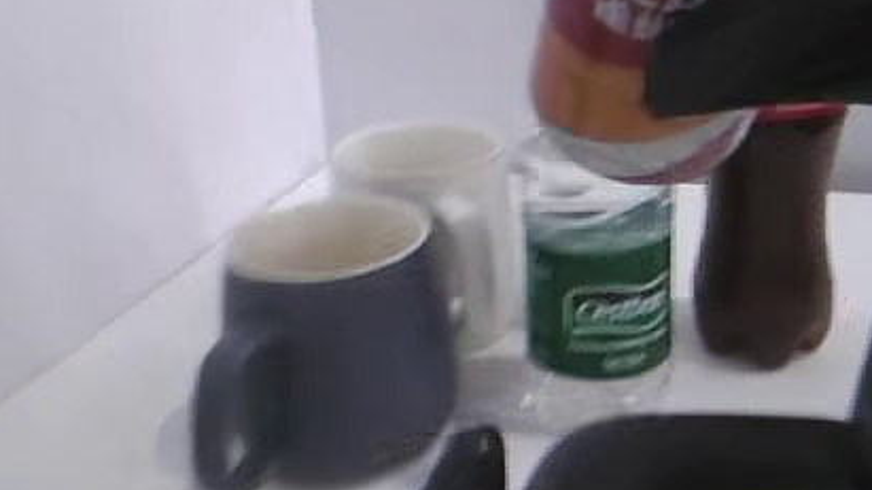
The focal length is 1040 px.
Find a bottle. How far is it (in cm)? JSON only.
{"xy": [597, 232], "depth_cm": 38.1}
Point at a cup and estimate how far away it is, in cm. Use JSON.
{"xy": [327, 380], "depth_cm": 37.2}
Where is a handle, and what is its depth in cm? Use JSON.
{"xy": [234, 452], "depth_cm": 35.7}
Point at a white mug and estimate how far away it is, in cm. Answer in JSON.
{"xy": [450, 168], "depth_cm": 50.1}
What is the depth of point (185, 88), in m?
0.587
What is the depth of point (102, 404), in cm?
45.6
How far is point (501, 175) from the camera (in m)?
0.472
